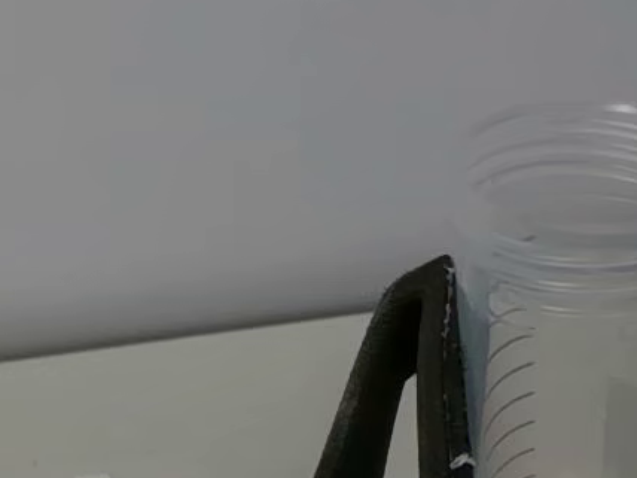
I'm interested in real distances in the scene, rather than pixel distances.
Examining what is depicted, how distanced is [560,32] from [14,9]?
149 mm

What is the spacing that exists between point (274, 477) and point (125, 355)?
0.077 meters

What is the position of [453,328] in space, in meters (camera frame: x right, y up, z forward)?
(0.023, -0.015, 0.161)

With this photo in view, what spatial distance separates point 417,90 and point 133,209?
101 mm

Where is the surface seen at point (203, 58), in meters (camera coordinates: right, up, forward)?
(-0.031, 0.050, 0.289)

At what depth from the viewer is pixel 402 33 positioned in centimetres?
28.4

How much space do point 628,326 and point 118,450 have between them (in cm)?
21.7

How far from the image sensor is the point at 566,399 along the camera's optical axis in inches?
5.93

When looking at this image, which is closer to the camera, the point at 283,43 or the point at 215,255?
the point at 283,43

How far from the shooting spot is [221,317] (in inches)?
14.46

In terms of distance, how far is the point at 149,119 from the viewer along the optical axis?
0.999 feet

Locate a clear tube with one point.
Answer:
(581, 419)

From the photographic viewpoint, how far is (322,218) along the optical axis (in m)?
0.336

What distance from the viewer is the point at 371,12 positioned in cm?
27.9

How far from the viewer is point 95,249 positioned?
34.3 cm

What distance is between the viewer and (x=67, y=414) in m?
0.335
